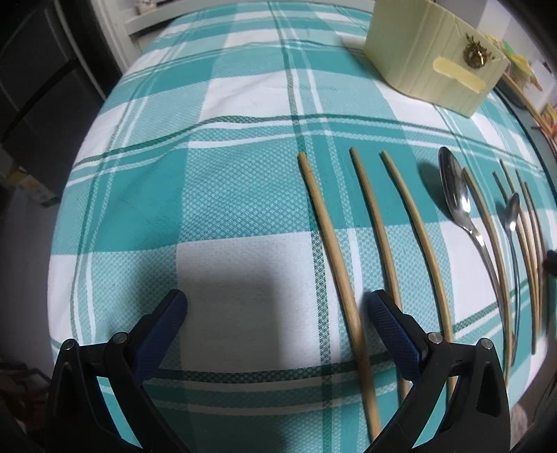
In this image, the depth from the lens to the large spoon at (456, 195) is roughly 11 cm.
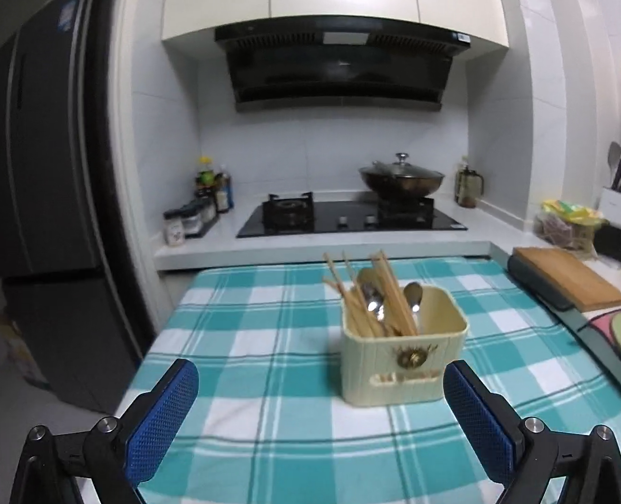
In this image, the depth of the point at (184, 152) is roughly 103 cm.
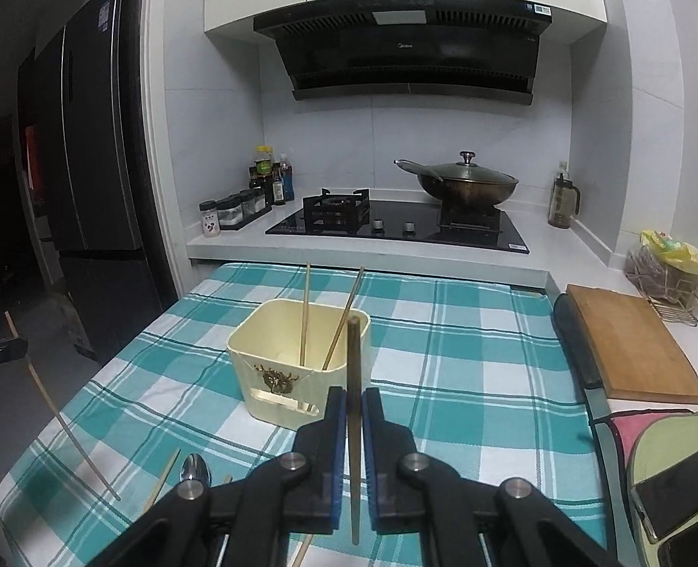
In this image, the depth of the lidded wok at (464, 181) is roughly 82 cm.
